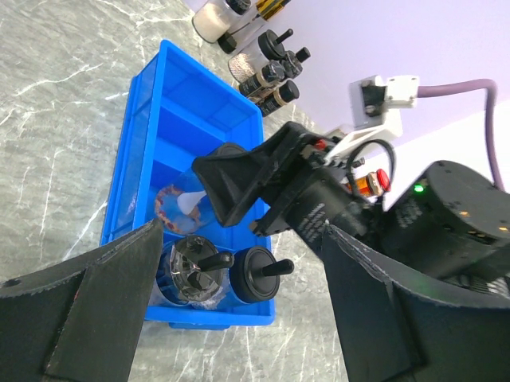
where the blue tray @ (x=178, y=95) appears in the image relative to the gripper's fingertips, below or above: above
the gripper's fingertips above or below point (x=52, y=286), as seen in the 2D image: above
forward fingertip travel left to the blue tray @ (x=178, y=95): 0.345 meters
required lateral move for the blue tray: left
